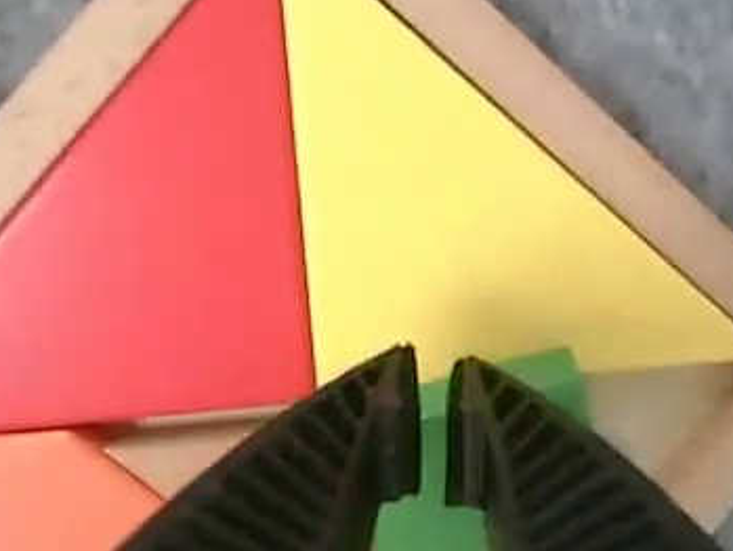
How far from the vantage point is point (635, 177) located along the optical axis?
0.15m

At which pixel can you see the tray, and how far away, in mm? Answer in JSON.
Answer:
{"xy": [545, 108], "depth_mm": 144}

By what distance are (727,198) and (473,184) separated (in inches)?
1.72

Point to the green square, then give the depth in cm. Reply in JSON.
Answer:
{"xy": [437, 543], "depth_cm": 14.9}

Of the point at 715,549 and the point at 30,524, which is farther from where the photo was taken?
the point at 30,524

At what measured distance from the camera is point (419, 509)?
0.481 ft

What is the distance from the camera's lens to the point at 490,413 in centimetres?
11.8

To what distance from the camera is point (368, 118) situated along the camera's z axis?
14.6 centimetres

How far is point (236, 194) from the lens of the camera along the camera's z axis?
0.486ft

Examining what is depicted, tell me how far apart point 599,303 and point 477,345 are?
0.068 feet

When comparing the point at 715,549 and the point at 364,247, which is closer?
the point at 715,549

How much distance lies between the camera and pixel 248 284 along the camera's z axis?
151mm

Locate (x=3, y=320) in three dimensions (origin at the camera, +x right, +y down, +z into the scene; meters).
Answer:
(-0.054, 0.007, 0.151)

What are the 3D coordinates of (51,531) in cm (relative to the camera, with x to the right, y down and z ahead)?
(-4.8, 3.9, 15.7)

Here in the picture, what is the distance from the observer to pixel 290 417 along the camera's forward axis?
117mm

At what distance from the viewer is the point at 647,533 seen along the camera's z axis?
0.10 m

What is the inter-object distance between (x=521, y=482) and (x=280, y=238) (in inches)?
2.39

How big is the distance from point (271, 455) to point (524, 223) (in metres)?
0.06
